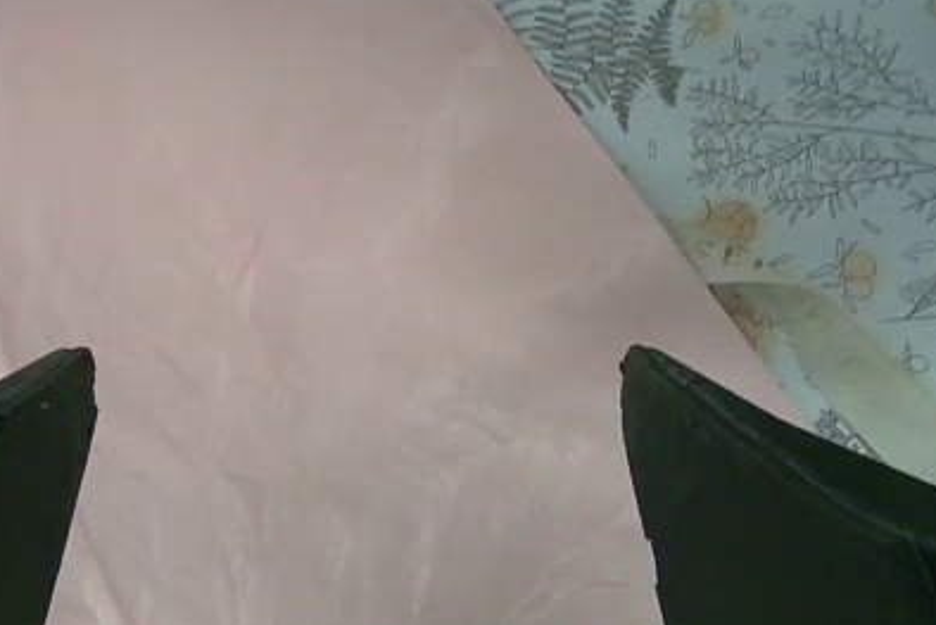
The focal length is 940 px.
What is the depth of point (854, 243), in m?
0.32
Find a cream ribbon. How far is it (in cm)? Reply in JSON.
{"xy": [868, 386], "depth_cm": 30.6}
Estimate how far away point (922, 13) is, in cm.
32.4
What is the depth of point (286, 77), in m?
0.41
